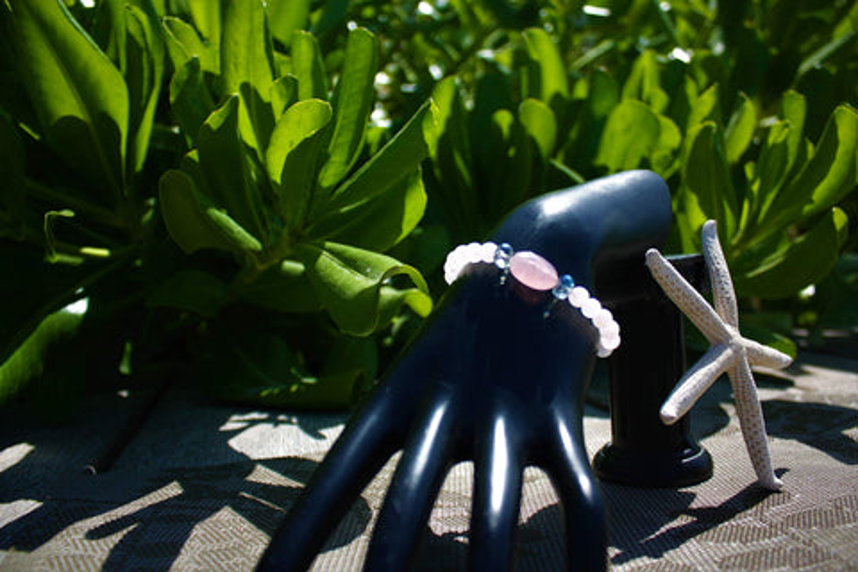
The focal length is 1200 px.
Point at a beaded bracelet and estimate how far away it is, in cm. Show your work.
Pixel: (538, 281)
Edge pixels: (460, 245), (619, 328)
Apparent span = √((619 - 460)² + (328 - 245)²) = 179 px
Real span ≈ 6.3 cm
Depth = focal length · real span / apparent span = 1200 · 6.3 / 179 = 42.2 cm
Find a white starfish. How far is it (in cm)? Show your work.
Pixel: (719, 353)
Edge pixels: (705, 224), (769, 488)
Apparent span = √((769 - 705)² + (488 - 224)²) = 272 px
Real span ≈ 10.6 cm
Depth = focal length · real span / apparent span = 1200 · 10.6 / 272 = 46.8 cm
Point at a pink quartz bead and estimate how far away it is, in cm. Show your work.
Pixel: (533, 270)
Edge pixels: (510, 260), (556, 283)
Apparent span = √((556 - 510)² + (283 - 260)²) = 51 px
Real span ≈ 1.8 cm
Depth = focal length · real span / apparent span = 1200 · 1.8 / 51 = 42.4 cm
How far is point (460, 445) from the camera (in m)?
0.40
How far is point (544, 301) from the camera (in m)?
0.42
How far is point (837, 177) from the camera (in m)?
0.58
